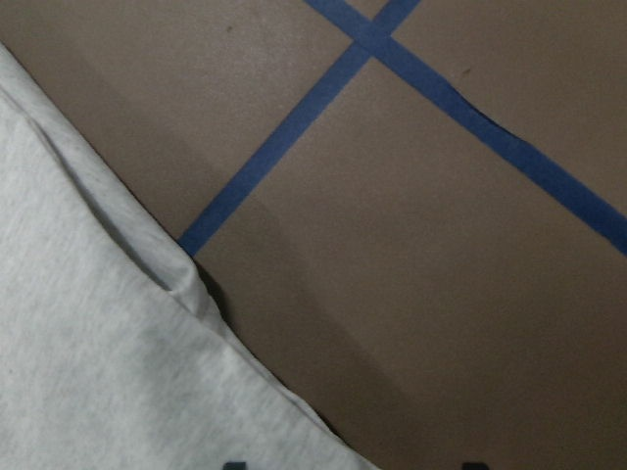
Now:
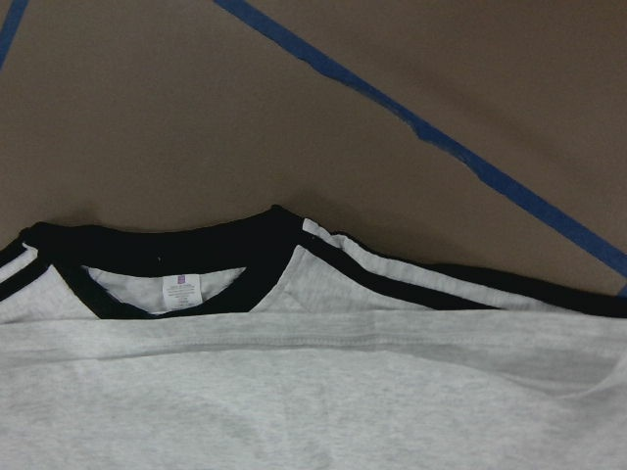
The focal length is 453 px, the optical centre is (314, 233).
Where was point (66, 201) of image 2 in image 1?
out of view
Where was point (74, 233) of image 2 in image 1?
out of view
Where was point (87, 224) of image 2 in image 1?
out of view
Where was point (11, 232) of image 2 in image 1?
out of view
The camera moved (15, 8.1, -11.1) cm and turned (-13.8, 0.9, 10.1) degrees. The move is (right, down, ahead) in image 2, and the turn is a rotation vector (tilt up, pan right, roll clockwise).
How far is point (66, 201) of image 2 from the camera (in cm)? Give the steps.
Match in image 1: out of view, so can't triangulate
Depth by eye ≈ 30.0 cm
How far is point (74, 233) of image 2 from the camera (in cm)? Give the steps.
Match in image 1: out of view, so can't triangulate
Depth by eye ≈ 29.5 cm
